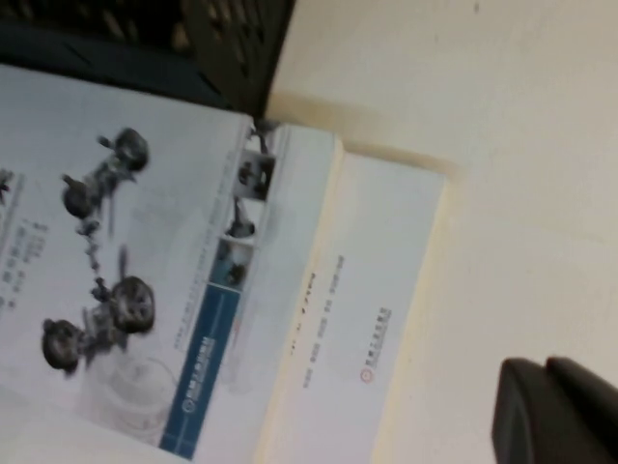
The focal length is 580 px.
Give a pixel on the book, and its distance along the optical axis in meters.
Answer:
(125, 243), 0.353 meters

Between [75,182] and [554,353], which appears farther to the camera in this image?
[75,182]

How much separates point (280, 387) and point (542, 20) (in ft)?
0.83

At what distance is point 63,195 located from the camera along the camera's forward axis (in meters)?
0.37

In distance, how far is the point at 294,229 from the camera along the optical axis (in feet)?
1.10

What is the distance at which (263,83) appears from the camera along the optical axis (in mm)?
363

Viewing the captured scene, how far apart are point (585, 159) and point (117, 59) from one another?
0.26 m

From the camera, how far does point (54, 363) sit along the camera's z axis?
13.97 inches

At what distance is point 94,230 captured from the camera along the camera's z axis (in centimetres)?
36.0

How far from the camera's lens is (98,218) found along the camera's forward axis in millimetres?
360

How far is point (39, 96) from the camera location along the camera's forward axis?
15.17 inches

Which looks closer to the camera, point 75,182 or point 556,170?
point 556,170

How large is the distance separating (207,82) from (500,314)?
200 millimetres

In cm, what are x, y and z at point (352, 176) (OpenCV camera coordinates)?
(2.7, -4.0, 34.3)

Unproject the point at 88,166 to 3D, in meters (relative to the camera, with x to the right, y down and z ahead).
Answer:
(-0.137, -0.049, 0.368)

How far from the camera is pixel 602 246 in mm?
310

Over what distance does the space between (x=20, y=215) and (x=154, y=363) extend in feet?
0.44
